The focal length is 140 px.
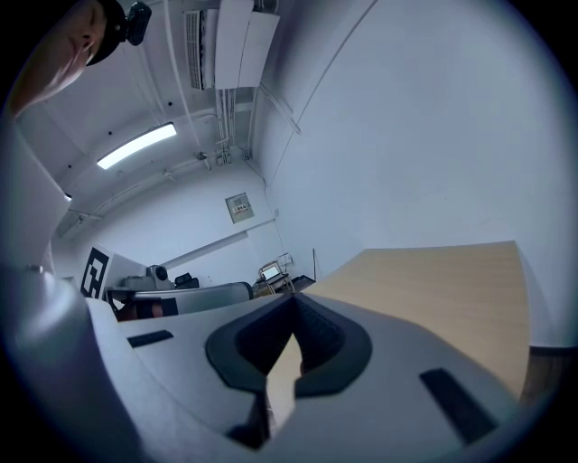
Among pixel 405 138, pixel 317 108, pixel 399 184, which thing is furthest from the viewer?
pixel 317 108

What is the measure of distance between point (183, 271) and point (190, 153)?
2391 mm

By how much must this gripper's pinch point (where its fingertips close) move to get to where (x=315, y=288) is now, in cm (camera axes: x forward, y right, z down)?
(67.6, 15.1, 30.1)

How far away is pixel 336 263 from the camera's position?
158.6cm

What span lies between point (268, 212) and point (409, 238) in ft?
8.62

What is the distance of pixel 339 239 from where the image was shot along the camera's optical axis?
1374mm

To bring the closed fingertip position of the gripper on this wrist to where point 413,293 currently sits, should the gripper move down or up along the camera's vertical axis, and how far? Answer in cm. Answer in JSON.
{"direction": "down", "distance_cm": 18.3}

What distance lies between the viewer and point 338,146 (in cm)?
91.9

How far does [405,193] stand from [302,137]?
3.548ft

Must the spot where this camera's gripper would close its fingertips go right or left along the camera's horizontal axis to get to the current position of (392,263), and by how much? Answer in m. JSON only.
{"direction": "right", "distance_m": 0.568}

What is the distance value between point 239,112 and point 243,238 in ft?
7.65

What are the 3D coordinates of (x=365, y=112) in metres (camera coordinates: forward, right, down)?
(0.607, 0.439, -0.705)

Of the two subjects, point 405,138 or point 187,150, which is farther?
point 187,150

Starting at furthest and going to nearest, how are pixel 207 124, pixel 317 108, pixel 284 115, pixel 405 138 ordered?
pixel 207 124, pixel 284 115, pixel 317 108, pixel 405 138

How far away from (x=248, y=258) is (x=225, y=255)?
0.50 m

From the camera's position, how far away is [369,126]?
0.63 metres

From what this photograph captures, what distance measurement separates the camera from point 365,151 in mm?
746

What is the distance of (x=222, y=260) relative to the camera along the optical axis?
8.714 ft

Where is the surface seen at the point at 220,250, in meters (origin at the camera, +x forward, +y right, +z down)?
(2.654, -1.487, 0.432)

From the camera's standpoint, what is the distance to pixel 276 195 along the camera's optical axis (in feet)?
8.33

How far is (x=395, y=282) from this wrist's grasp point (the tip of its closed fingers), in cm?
63.3

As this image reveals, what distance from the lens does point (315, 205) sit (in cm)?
153.1

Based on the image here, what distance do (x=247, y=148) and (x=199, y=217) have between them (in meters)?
1.77

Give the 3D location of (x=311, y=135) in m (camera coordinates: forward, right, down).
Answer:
(1.114, 0.179, -0.884)

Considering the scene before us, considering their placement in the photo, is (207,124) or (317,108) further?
(207,124)

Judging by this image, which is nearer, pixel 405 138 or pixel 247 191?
pixel 405 138

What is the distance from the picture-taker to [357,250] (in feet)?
3.88
